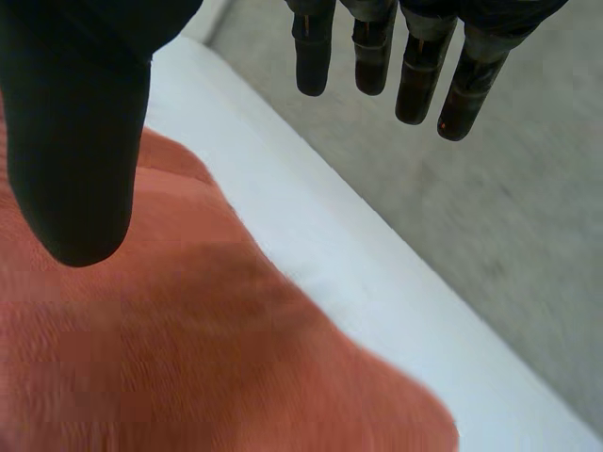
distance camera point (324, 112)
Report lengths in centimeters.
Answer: 72.2 cm from the camera.
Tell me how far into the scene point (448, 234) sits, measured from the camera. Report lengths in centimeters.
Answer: It's 61.0 cm away.
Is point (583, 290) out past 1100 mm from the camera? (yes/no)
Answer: No.
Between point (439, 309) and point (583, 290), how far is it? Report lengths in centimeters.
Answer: Straight line: 20.7 cm.
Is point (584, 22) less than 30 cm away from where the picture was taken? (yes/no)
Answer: No.
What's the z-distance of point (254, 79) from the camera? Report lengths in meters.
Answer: Around 0.811 m.
